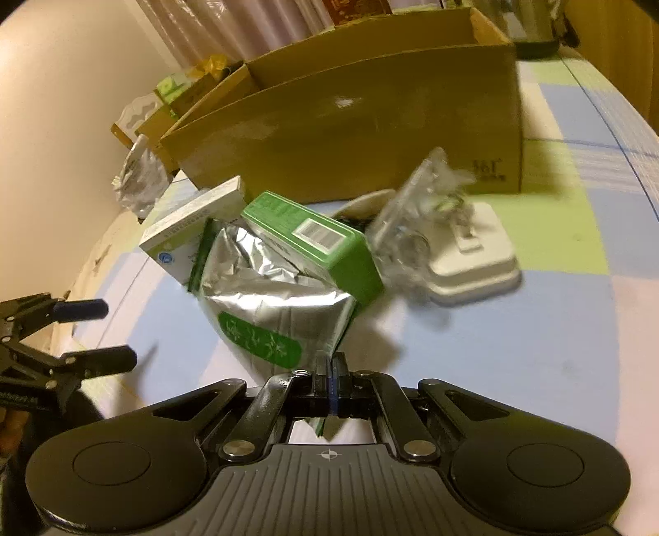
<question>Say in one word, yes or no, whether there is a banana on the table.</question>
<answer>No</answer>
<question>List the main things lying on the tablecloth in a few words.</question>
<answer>Cardboard box, silver pouch, green box, white box, white adapter, clear plastic</answer>
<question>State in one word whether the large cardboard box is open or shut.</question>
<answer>Open</answer>
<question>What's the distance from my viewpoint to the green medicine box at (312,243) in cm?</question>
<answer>18.3 centimeters.</answer>
